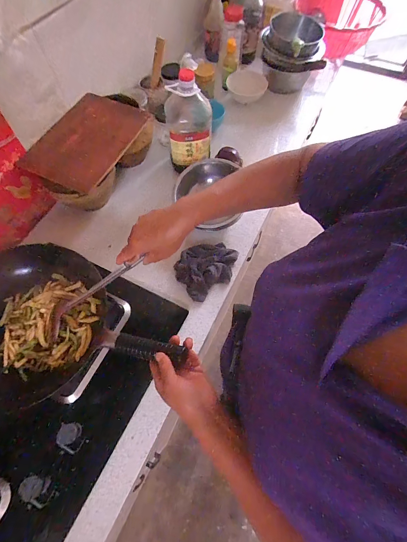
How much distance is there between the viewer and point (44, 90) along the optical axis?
2.107 ft

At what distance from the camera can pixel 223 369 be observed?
0.41 metres

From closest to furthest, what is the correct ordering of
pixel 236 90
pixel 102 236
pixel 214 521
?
1. pixel 102 236
2. pixel 236 90
3. pixel 214 521

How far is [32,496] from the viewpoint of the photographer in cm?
48.7

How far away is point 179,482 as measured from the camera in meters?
1.12

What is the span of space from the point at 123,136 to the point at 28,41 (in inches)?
10.44

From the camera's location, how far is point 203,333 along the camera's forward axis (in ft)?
2.07

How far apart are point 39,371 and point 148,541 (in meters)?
1.03

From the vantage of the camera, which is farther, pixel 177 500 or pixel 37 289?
pixel 177 500

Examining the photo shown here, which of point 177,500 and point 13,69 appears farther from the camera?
point 177,500

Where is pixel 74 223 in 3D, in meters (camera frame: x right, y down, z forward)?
(-0.390, -0.144, 0.810)

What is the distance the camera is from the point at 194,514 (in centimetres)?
108.8

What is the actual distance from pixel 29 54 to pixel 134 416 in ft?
2.67

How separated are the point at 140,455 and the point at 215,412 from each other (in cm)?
27.2

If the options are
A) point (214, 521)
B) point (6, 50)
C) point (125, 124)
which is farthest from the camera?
point (214, 521)

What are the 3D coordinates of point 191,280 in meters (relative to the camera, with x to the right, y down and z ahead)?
(-0.029, 0.023, 0.663)

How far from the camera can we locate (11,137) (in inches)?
23.96

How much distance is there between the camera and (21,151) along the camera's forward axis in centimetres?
63.7

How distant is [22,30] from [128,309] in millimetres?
630

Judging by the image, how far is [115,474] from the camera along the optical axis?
20.28 inches

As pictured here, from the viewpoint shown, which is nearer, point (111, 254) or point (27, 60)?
point (27, 60)

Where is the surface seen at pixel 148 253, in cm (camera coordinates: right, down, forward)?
(-8.5, -2.8, 41.2)
